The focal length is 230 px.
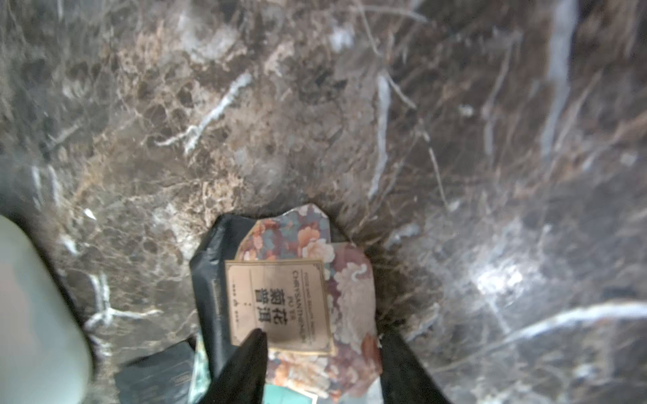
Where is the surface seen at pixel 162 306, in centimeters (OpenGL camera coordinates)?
(-9.2, -5.4, -13.2)

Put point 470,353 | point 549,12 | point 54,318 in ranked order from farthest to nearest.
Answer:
point 54,318, point 470,353, point 549,12

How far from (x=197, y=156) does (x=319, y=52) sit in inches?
2.82

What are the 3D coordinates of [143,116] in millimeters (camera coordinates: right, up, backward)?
(-90, 43, -115)

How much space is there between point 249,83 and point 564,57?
0.108 meters

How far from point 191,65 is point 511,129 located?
0.427ft

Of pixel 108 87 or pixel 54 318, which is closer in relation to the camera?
pixel 108 87

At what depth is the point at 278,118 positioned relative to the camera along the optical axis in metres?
0.096

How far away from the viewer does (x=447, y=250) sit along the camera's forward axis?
0.085 meters

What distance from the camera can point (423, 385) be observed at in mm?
62

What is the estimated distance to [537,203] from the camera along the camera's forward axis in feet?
0.247

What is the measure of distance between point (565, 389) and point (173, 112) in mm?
193

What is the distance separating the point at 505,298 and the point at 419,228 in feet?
0.124

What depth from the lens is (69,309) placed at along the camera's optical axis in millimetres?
153

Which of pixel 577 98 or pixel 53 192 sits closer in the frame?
pixel 577 98

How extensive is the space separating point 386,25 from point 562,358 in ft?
0.415

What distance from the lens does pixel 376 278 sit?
3.71 inches

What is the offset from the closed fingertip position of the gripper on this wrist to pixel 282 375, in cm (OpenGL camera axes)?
(-1.7, -1.6, -0.1)

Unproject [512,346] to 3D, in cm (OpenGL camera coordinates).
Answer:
(7.1, -4.8, -8.4)

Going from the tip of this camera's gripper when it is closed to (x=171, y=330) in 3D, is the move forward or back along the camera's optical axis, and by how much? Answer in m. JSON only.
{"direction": "forward", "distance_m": 0.038}

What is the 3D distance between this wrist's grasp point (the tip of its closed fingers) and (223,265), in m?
0.051

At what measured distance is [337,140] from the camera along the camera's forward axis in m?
0.090

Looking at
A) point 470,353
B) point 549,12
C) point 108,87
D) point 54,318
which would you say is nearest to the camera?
point 549,12

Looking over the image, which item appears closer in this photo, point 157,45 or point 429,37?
point 429,37

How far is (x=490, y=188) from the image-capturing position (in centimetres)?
7.8

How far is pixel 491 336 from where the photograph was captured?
85 mm

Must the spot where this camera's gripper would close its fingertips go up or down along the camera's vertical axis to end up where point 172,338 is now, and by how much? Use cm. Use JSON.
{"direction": "down", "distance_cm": 2.2}
